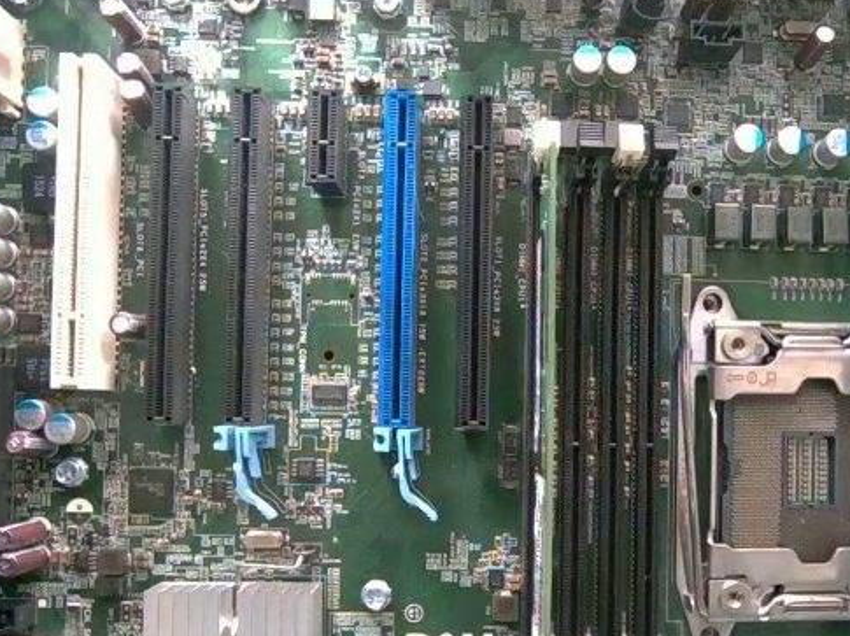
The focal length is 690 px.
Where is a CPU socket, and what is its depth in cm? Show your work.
Position in the image: (807, 437)
Opposite edges: (815, 323), (817, 620)
Size in the image = √((817 - 815)² + (620 - 323)²) = 297 px
True size ≈ 8.4 cm
Distance = focal length × true size / size in the image = 690 × 8.4 / 297 = 19.5 cm
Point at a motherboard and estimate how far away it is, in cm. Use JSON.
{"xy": [433, 337], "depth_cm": 19.3}
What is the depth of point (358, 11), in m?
0.19
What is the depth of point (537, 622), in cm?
18.8
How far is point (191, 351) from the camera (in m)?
0.19
